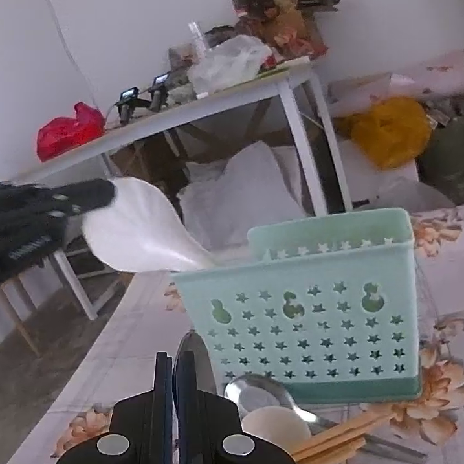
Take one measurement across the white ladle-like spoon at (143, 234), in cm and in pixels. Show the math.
Actual span ≈ 6.4 cm
Endpoints: (106, 264), (175, 210)
Apparent span = √((175 − 106)² + (264 − 210)²) = 88 px
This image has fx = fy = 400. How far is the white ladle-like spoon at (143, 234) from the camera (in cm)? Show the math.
Depth = focal length × actual span / apparent span = 400 × 6.4 / 88 = 29.1 cm
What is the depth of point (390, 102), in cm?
144.6
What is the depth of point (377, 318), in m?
0.252
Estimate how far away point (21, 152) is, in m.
2.124
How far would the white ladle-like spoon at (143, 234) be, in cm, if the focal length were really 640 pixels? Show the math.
Depth = focal length × actual span / apparent span = 640 × 6.4 / 88 = 46.5 cm
